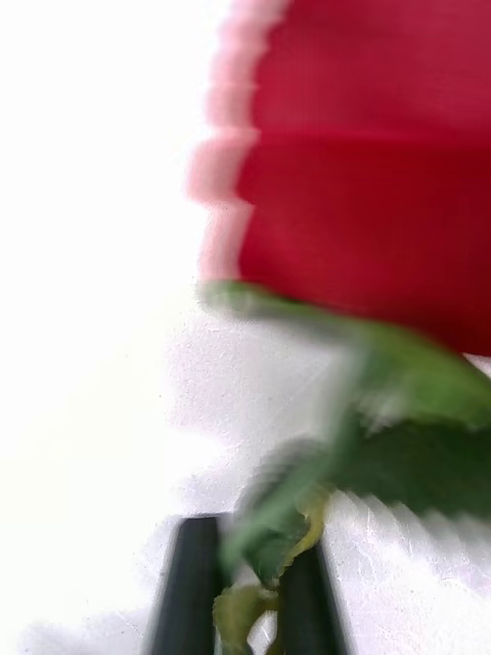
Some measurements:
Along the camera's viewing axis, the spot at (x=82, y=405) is 0.100 m out.
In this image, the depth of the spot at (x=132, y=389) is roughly 0.099 m.
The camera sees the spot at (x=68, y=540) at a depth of 0.104 m.
